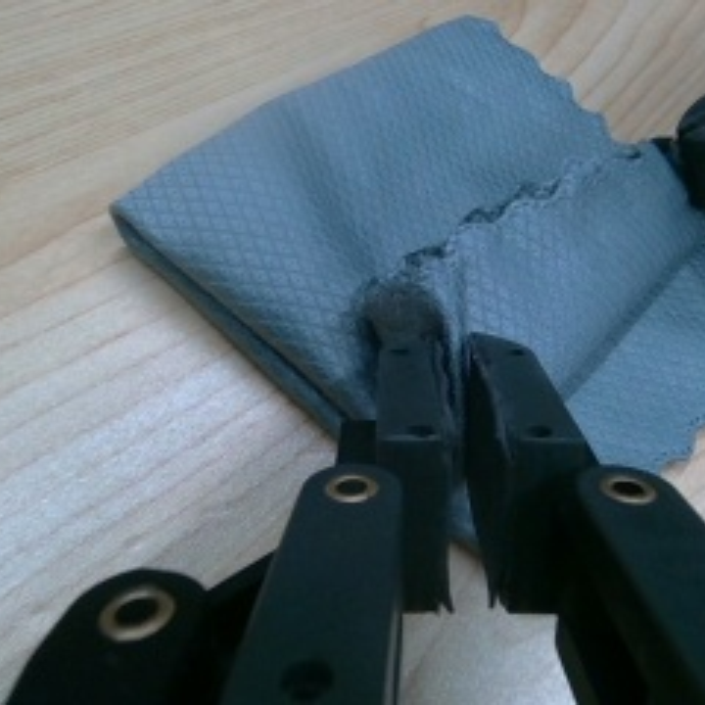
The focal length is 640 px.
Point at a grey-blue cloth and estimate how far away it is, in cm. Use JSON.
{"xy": [421, 186], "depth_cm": 14.5}
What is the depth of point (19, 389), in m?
0.11
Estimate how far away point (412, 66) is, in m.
0.16
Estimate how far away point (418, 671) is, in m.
0.10
